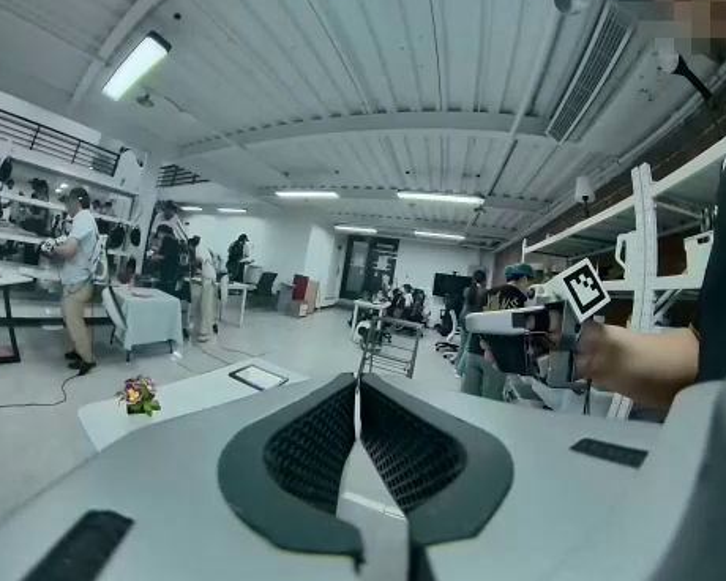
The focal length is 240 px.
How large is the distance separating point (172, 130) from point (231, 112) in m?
1.33

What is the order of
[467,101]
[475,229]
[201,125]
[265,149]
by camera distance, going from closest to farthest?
[467,101] < [201,125] < [265,149] < [475,229]

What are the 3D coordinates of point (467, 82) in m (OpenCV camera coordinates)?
(0.876, -1.632, 1.399)

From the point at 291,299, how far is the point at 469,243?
4051 millimetres

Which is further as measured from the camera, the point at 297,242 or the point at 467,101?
the point at 297,242

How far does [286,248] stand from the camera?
4.93 metres

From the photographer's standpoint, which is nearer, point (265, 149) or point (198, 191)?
point (265, 149)

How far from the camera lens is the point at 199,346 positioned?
275.1 cm

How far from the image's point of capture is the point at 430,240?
190.86 inches

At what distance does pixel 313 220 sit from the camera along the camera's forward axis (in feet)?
15.65

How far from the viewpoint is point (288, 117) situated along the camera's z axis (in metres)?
2.21

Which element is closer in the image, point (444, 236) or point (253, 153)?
point (253, 153)

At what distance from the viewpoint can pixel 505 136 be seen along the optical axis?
1.73 m

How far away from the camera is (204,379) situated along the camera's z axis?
80.8 cm

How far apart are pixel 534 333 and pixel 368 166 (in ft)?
11.55

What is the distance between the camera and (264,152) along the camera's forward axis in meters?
3.12

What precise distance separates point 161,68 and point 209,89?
54.4 centimetres

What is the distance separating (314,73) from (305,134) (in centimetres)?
80.2

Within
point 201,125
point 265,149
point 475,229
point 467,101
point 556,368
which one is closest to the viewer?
point 556,368

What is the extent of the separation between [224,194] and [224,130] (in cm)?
245.5

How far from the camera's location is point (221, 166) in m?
3.74

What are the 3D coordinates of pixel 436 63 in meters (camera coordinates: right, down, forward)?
(0.580, -1.669, 1.273)

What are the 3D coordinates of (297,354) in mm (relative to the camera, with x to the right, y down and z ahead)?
(-931, 936, 3361)
